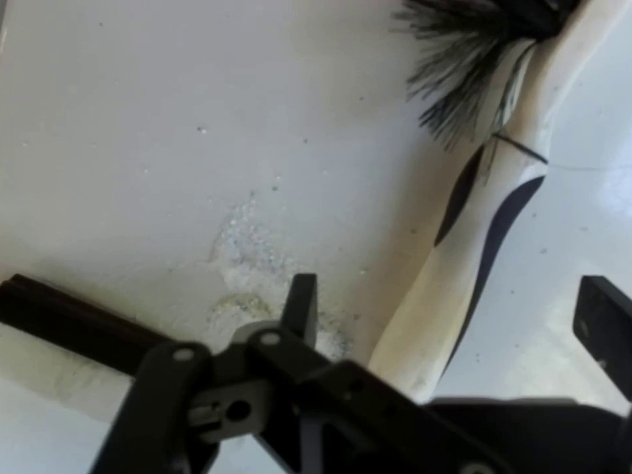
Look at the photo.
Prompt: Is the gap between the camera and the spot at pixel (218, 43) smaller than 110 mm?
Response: No.

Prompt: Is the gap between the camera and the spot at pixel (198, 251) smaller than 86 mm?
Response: No.

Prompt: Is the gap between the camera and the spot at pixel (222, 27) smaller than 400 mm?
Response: Yes.

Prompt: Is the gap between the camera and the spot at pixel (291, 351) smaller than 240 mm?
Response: Yes.

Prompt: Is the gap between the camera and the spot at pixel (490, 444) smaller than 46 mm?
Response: No.

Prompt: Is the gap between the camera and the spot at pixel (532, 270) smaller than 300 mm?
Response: Yes.

